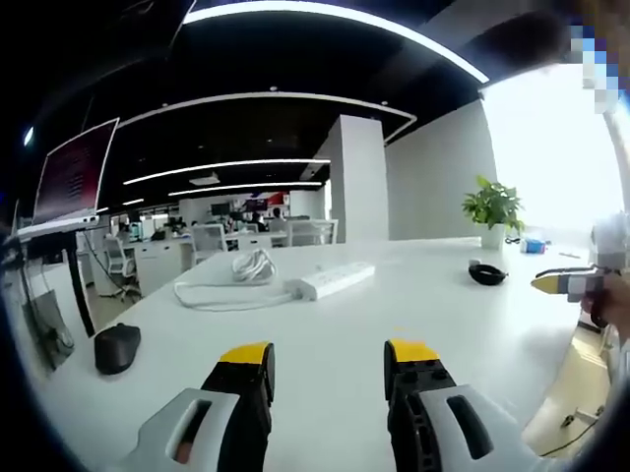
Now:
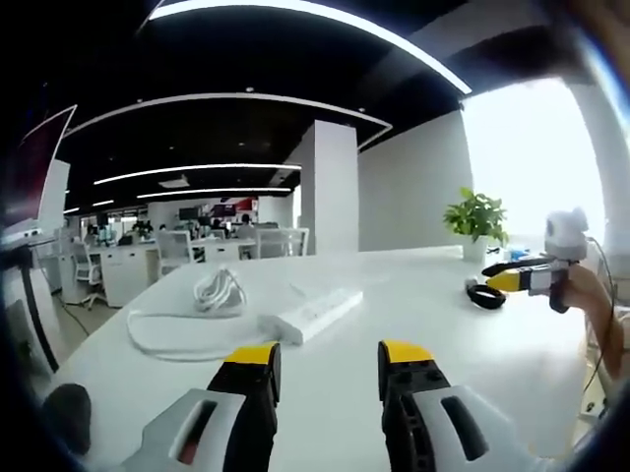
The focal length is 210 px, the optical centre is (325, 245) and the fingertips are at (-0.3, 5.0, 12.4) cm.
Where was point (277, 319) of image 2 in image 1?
[299, 281]
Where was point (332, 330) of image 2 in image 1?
[345, 294]
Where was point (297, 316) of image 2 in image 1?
[316, 278]
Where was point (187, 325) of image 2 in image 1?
[226, 291]
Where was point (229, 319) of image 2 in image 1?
[261, 286]
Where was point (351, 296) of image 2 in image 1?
[364, 268]
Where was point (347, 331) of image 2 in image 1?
[359, 298]
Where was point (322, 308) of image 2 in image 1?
[337, 275]
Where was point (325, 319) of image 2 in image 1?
[338, 283]
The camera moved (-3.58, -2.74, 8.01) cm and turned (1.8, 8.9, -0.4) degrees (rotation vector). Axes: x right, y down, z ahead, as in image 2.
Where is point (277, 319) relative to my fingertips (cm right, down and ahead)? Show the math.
In image 1: (299, 281)
Lens distortion: too large to triangulate
Depth by eye ≈ 27.1 cm
Right of the camera ≈ -6.7 cm
Down from the camera ≈ 10.2 cm
From the fingertips = (right, down, depth) − fingertips = (-6.7, 10.2, 27.1) − (-0.3, 5.0, 12.4) = (-6.4, 5.2, 14.7) cm
Would closing now pinch that exact spot? no
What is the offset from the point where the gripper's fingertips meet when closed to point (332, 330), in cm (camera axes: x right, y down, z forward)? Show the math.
In image 1: (345, 294)
Lens distortion: too large to triangulate
Depth by eye ≈ 29.1 cm
Right of the camera ≈ 0.9 cm
Down from the camera ≈ 12.7 cm
From the fingertips = (right, down, depth) − fingertips = (0.9, 12.7, 29.1) − (-0.3, 5.0, 12.4) = (1.2, 7.7, 16.7) cm
Would closing now pinch that exact spot? no
